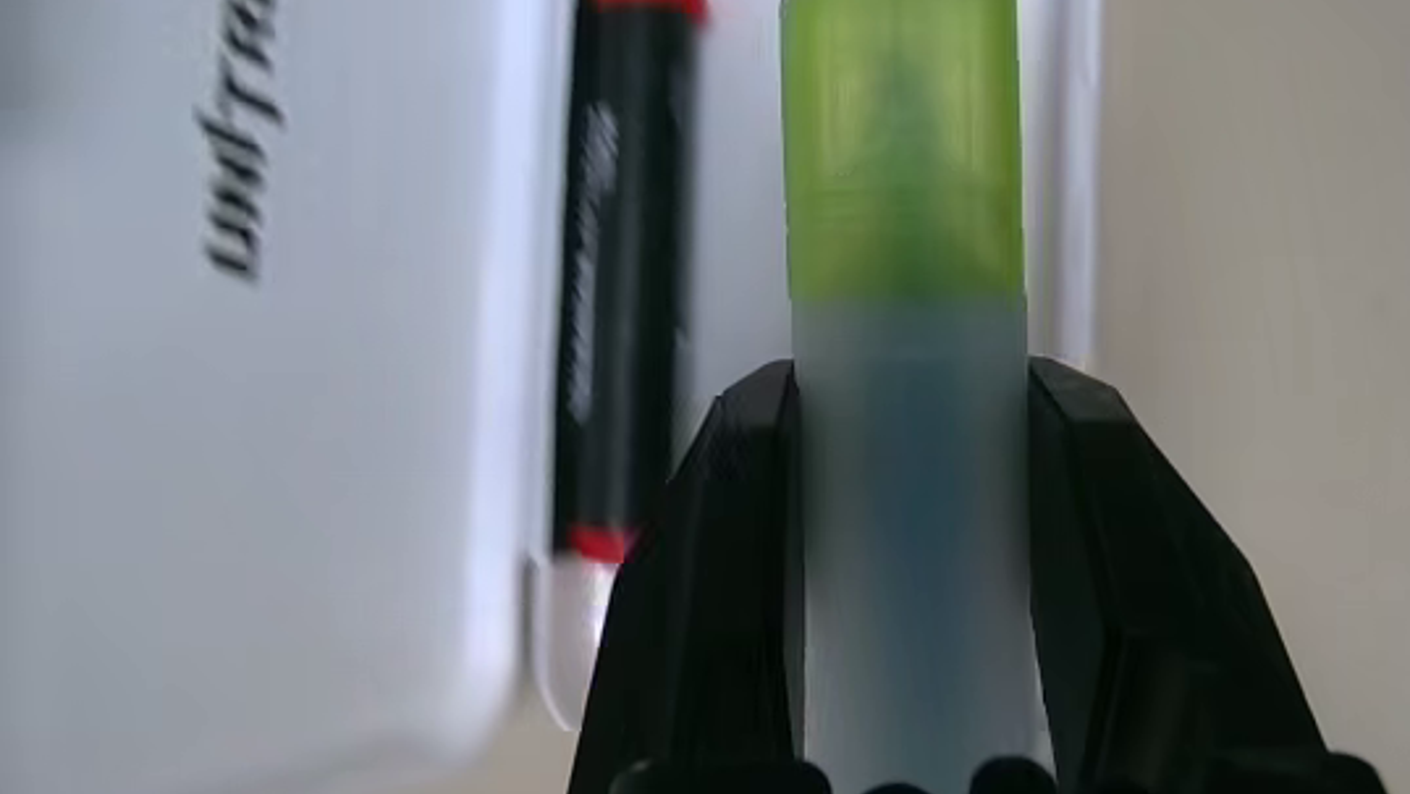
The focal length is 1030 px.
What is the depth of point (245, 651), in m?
0.13
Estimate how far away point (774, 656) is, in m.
0.08
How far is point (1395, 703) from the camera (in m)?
0.15
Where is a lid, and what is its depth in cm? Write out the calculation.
Location: (900, 64)
Endpoints: (784, 137), (1017, 131)
Span in pixels = √((1017 − 784)² + (137 − 131)²) = 233 px
True span ≈ 2.5 cm
Depth = focal length × true span ÷ span in pixels = 1030 × 2.5 ÷ 233 = 11.1 cm
